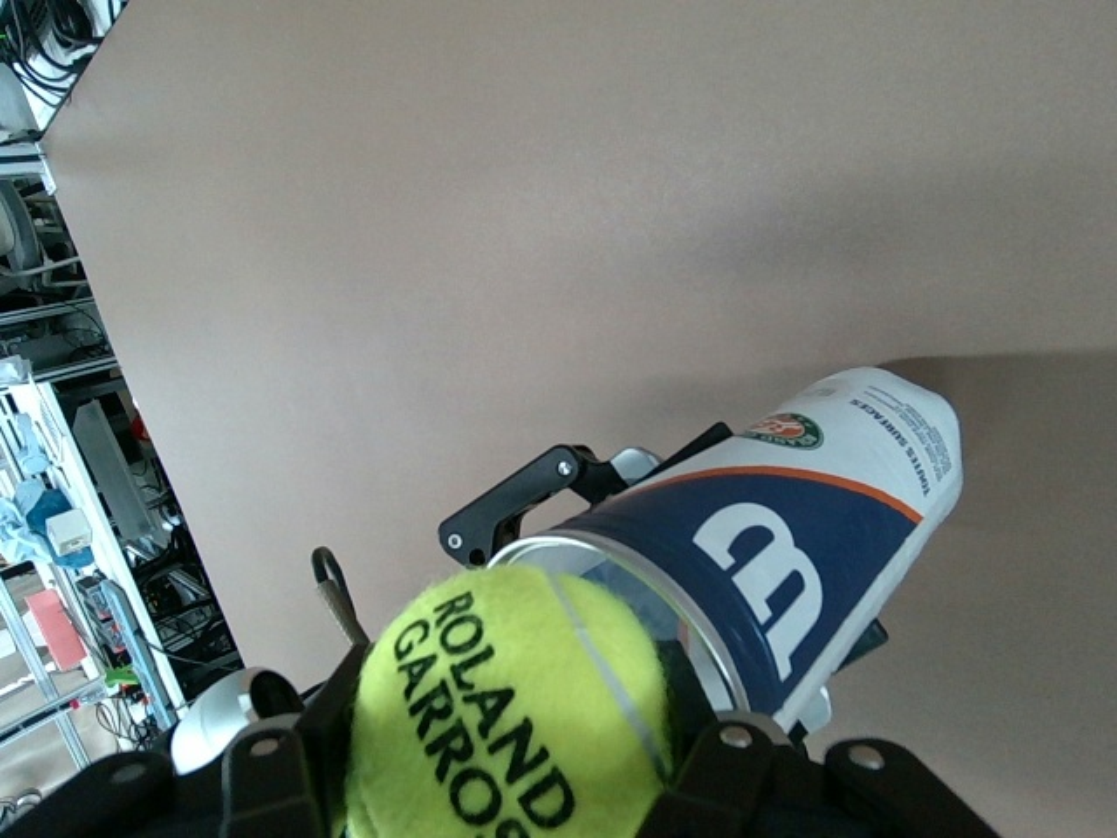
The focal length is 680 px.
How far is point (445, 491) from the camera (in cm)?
54.7
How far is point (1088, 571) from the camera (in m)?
0.261
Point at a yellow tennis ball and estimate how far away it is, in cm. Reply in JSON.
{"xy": [510, 714], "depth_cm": 10.9}
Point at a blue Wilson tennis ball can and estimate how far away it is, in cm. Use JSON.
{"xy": [761, 550], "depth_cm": 15.2}
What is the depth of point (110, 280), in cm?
97.1
